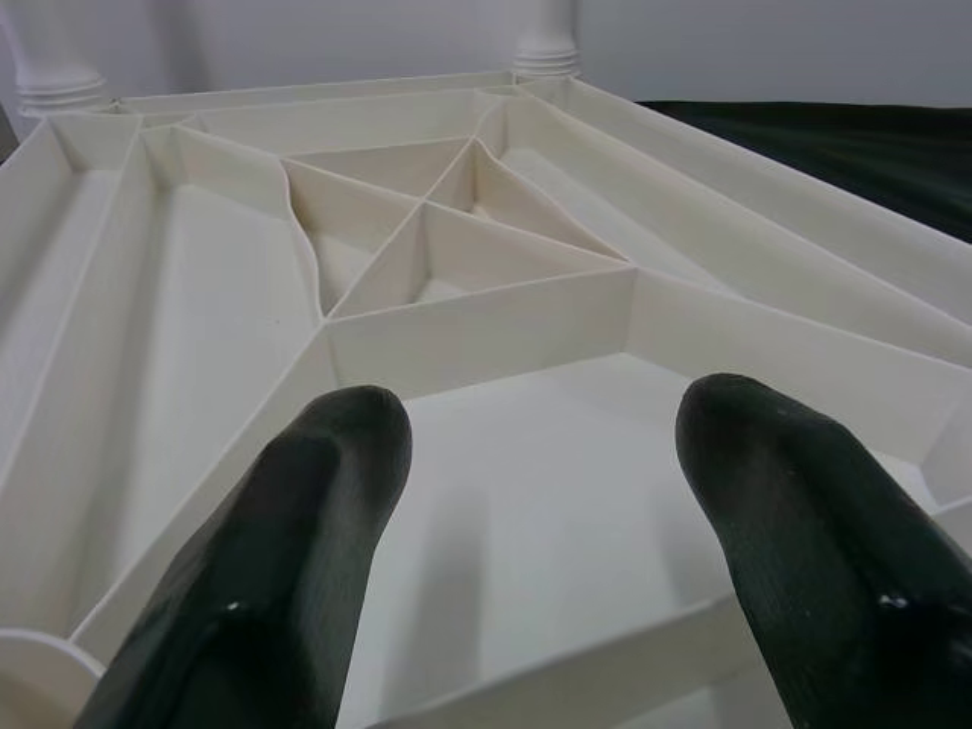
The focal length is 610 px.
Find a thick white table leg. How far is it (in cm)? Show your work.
Pixel: (549, 44)
Edges: (521, 37), (574, 37)
Span in pixels = 574 - 521 = 53 px
Actual span ≈ 4.3 cm
Distance = focal length × actual span / span in pixels = 610 × 4.3 / 53 = 49.5 cm
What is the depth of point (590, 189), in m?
0.35
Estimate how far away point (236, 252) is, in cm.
28.3
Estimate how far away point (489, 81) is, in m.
0.48
